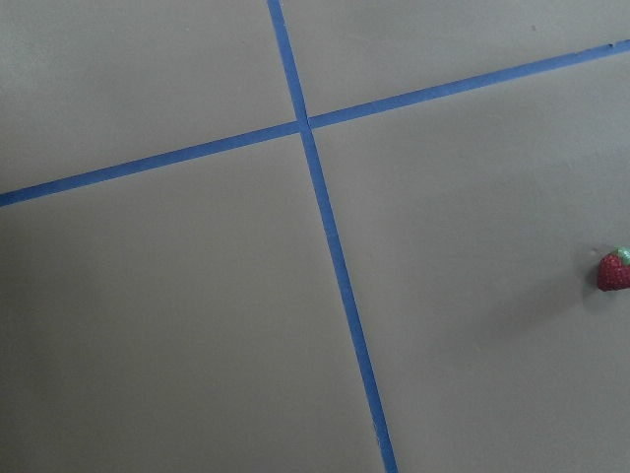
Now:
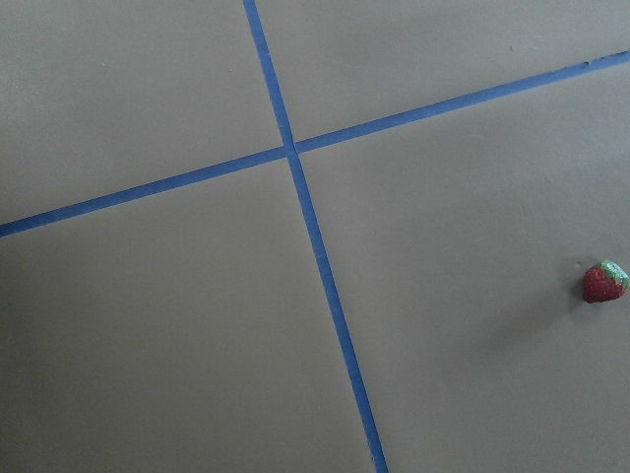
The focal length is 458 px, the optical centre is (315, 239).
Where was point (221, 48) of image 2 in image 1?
[235, 18]
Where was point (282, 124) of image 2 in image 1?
[295, 98]
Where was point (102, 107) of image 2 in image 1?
[111, 75]
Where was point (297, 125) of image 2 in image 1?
[311, 99]
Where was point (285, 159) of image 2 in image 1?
[298, 134]
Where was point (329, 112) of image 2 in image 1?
[344, 88]
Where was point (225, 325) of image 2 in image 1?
[232, 303]
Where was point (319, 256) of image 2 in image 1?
[330, 235]
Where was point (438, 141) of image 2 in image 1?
[456, 121]
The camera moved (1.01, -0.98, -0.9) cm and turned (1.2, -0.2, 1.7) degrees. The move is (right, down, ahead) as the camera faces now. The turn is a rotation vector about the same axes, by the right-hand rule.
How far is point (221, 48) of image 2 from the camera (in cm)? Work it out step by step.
Same point in image 1: (235, 18)
Lens distortion: small
Without the rotation = (235, 18) rotated by (-1.2, 0.2, -1.7) degrees = (231, 32)
Disparity in y = 32 − 48 = -16 px
Pixels from centre = 32 − 239 = -207 px
Depth = (focal length × move down − pixels from centre × move ahead) / disparity = (458 × (-0.98) − (-207) × (-0.9)) / (-16) = (-448.84 − 186.3) / (-16) = -635.14 / (-16) = 39.7 cm
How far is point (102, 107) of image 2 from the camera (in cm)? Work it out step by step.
Same point in image 1: (111, 75)
Lens distortion: small
Without the rotation = (111, 75) rotated by (-1.2, 0.2, -1.7) degrees = (110, 92)
Disparity in y = 92 − 107 = -15 px
Pixels from centre = 92 − 239 = -147 px
Depth = (focal length × move down − pixels from centre × move ahead) / disparity = (458 × (-0.98) − (-147) × (-0.9)) / (-15) = (-448.84 − 132.3) / (-15) = -581.14 / (-15) = 38.7 cm
